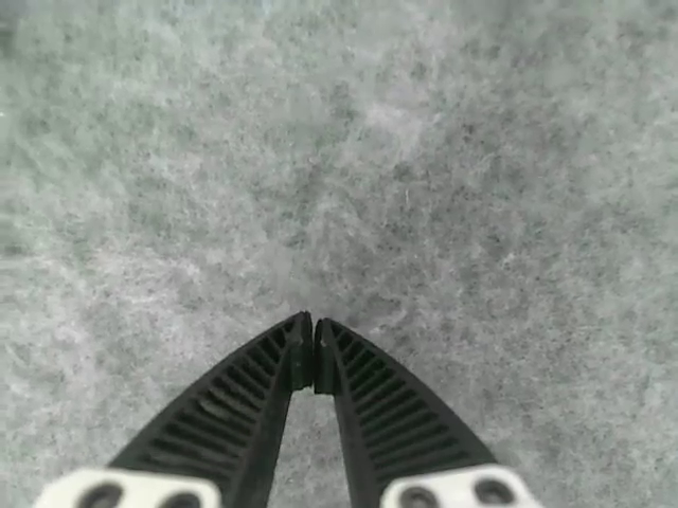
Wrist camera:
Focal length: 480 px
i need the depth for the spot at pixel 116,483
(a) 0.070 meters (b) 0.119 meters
(a)
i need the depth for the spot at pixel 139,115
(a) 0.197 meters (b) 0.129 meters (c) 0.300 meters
(b)
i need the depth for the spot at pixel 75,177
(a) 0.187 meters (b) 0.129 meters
(b)
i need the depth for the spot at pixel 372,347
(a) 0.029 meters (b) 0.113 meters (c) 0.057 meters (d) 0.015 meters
(b)
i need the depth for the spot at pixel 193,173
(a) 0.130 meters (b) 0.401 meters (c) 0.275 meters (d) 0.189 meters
(a)
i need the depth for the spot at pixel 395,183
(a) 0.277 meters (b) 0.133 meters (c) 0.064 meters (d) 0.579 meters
(b)
